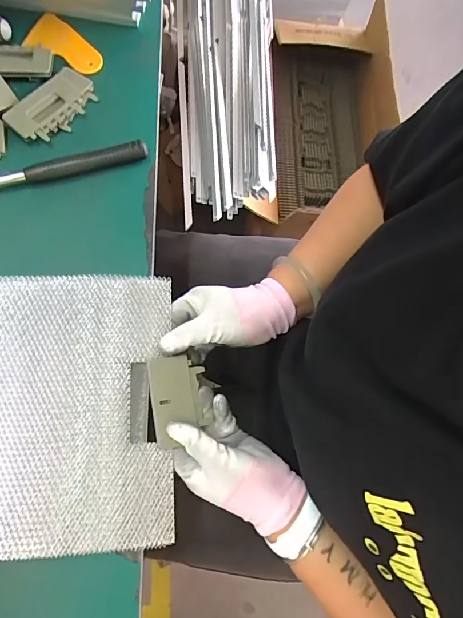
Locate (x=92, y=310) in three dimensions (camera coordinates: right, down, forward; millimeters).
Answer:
(-140, 3, 389)

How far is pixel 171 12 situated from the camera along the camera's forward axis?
722 millimetres

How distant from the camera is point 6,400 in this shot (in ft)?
1.157

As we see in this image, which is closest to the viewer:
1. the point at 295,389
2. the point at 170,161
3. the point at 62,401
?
the point at 295,389

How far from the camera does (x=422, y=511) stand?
22.6cm

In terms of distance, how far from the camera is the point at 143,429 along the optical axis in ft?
1.225

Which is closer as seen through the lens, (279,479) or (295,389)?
(295,389)

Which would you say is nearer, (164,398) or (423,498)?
(423,498)

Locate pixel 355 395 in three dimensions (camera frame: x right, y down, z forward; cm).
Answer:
(8.7, 6.3, 28.8)

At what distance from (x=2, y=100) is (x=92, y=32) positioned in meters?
0.152

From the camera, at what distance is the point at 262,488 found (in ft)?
1.147

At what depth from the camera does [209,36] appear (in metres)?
0.754

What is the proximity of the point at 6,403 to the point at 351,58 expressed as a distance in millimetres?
1127

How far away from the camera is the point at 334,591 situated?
1.125ft

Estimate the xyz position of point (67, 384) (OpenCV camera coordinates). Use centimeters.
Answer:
(-15.7, 7.3, 36.6)

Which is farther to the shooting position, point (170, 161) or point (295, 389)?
point (170, 161)

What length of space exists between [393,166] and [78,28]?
1.388ft

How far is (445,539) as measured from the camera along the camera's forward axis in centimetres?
21.5

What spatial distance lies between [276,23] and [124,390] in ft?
3.355

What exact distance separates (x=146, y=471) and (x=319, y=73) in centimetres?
109.1

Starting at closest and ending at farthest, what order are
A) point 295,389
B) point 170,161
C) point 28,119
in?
1. point 295,389
2. point 28,119
3. point 170,161

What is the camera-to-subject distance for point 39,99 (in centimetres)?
44.0

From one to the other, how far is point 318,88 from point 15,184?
93.8cm
